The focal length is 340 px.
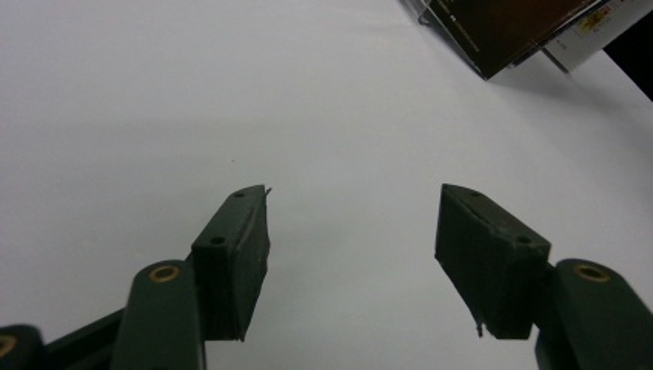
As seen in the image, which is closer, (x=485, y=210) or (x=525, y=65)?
(x=485, y=210)

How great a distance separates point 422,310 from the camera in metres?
0.156

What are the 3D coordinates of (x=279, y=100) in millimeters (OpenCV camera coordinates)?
(-27, -48, 190)

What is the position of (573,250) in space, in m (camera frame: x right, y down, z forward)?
(0.166, 0.044, 0.223)

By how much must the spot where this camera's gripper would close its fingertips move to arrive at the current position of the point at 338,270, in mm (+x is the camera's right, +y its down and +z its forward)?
(-4, 31, 36)

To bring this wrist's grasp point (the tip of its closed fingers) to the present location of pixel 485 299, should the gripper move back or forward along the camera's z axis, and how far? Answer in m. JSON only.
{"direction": "back", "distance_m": 0.036}

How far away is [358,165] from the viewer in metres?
0.188

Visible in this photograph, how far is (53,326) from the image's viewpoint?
103mm

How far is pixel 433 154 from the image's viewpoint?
218 mm

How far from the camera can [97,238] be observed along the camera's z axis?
12.1cm

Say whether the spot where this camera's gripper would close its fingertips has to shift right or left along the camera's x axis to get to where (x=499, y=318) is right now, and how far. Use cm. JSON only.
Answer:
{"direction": "right", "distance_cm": 2.9}

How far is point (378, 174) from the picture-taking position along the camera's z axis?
0.190 meters

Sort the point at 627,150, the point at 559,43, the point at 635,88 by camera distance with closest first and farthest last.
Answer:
the point at 627,150 → the point at 559,43 → the point at 635,88

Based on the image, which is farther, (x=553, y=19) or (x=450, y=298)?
(x=553, y=19)

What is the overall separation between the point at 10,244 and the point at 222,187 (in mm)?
73

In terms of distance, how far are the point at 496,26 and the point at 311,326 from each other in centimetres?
29.3

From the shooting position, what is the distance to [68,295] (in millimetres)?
109

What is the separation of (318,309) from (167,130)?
10.5 cm

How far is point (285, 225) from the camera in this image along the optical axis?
0.498 ft

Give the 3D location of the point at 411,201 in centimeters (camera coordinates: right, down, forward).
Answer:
(4.8, 0.9, 18.9)

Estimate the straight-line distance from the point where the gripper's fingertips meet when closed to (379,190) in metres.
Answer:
0.074

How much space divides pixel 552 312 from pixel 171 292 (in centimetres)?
7.2

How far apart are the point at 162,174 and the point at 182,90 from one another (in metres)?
0.051

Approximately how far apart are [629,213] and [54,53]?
40.1 cm

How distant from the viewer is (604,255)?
23.2 cm

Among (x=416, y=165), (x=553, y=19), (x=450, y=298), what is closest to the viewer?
(x=450, y=298)

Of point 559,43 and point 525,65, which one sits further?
point 559,43
